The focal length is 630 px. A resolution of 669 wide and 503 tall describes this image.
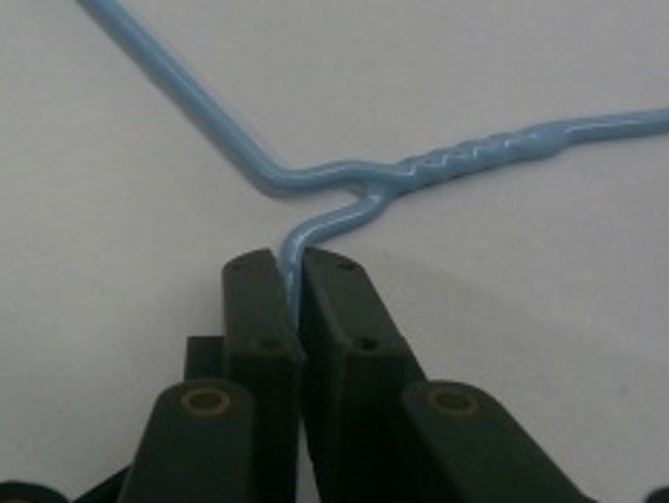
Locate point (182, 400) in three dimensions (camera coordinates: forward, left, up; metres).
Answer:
(0.066, 0.017, -0.016)

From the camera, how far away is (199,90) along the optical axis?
0.406 feet

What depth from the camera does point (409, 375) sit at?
77 millimetres

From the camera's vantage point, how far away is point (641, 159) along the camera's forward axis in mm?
125

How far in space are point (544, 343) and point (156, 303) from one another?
0.068m

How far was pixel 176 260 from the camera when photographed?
11.4 centimetres

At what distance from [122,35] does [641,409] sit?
119 mm

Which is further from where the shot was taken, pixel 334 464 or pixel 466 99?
pixel 466 99

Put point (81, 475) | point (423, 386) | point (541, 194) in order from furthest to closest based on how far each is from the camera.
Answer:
point (541, 194) > point (81, 475) > point (423, 386)

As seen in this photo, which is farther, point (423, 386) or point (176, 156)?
point (176, 156)

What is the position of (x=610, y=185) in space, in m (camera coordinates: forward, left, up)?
(0.123, -0.049, 0.012)

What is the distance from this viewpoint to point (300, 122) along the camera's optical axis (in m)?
0.123

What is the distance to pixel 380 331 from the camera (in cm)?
7.9

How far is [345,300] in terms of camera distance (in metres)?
0.085

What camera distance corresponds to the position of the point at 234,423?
0.206 feet

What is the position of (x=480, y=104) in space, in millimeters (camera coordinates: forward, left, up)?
(126, -27, 28)

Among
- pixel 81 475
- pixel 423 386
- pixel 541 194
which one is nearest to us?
pixel 423 386

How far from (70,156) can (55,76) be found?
1.9 cm

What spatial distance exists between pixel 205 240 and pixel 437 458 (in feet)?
0.218

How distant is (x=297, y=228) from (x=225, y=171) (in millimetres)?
18

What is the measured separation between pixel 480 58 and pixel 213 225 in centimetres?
6.1

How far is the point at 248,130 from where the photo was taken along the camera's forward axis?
0.122m

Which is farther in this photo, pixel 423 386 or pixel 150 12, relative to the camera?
pixel 150 12
